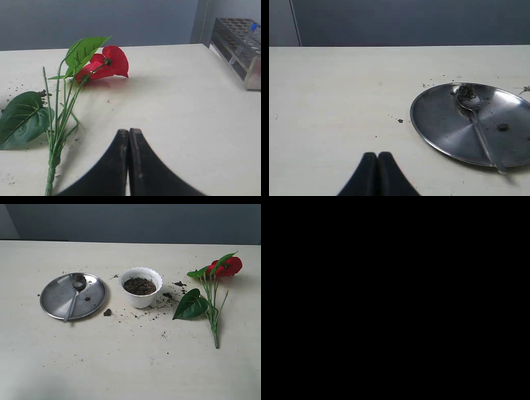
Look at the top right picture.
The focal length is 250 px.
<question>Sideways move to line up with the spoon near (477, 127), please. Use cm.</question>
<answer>Right by 15.5 centimeters.</answer>
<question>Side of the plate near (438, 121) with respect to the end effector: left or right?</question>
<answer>Right.</answer>
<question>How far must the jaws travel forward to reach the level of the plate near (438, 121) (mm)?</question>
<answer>264 millimeters.</answer>
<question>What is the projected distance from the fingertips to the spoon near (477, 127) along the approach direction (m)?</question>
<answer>0.246 meters.</answer>
